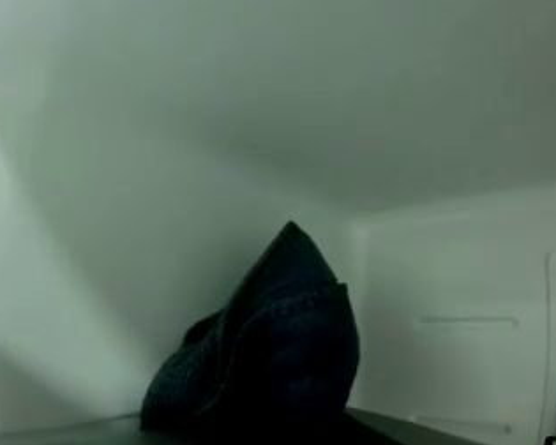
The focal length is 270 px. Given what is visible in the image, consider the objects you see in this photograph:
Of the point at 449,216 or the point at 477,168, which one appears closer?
the point at 477,168

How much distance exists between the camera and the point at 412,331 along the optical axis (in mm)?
136

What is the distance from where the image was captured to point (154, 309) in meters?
0.08

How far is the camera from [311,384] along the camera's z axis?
0.08 m

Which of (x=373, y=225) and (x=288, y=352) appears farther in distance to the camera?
(x=373, y=225)

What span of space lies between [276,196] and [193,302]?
6.3 cm

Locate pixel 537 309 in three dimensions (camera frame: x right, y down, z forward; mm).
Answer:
(130, 38, 93)

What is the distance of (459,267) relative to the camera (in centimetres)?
12.8

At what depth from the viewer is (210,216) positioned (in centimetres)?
10.4

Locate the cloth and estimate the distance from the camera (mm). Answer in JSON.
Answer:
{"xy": [265, 332], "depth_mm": 88}

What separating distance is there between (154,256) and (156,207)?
0.02 metres

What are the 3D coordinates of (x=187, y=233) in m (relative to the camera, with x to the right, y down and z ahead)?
(-0.033, 0.004, 0.096)

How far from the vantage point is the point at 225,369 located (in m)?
0.09

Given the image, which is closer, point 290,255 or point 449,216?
point 290,255

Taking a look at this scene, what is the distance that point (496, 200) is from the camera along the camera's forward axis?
4.76 inches

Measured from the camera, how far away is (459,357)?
113mm

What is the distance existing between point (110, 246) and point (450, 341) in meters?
0.16

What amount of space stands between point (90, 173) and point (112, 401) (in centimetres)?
6.9
